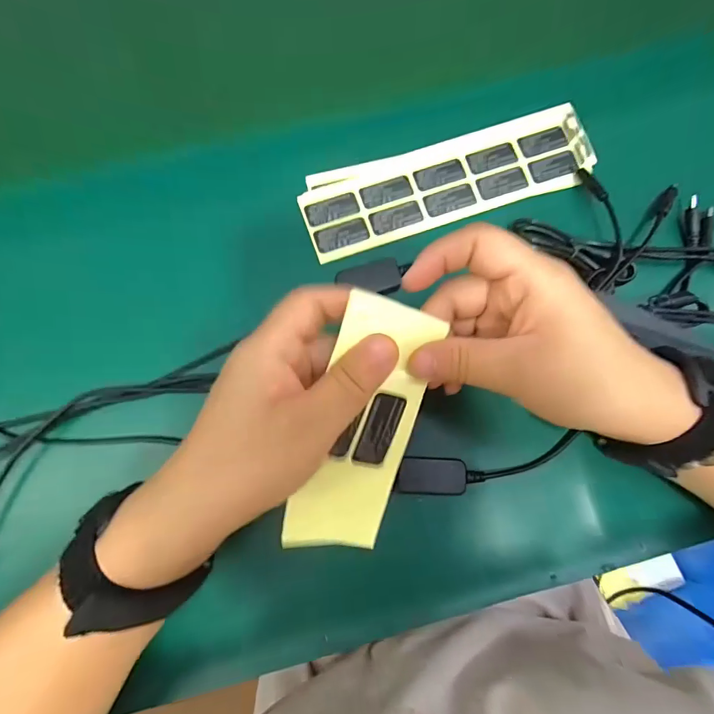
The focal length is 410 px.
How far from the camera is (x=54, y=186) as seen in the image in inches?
22.67

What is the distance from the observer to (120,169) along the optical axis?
2.159ft

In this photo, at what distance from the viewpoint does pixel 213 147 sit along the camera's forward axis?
2.464 ft

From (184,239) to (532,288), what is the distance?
2.388 feet

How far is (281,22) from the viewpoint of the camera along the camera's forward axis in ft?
2.369

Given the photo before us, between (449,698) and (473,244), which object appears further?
(449,698)

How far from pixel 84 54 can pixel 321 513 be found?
75.7 cm

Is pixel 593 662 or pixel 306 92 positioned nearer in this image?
pixel 593 662

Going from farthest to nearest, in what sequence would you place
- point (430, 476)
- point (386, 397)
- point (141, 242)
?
point (141, 242) → point (430, 476) → point (386, 397)

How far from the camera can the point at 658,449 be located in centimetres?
18.1

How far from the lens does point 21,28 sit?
0.529 metres

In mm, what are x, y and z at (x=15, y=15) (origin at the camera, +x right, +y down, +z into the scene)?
(-436, -436, 521)

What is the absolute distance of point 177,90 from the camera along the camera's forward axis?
69.6 centimetres

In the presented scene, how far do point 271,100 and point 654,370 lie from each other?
81.3cm

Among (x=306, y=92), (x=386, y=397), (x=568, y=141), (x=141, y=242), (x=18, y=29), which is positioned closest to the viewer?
(x=386, y=397)

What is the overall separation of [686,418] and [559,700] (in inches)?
5.27

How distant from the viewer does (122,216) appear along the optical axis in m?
0.665

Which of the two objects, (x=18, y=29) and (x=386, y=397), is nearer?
(x=386, y=397)

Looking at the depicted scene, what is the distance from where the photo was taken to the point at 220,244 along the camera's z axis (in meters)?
0.798

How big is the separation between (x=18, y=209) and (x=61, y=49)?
9.55 inches

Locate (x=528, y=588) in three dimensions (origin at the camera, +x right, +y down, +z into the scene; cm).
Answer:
(10.7, 14.5, 25.5)

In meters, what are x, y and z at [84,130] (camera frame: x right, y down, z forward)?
(-0.406, -0.337, 0.607)

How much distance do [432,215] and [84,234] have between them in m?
0.571
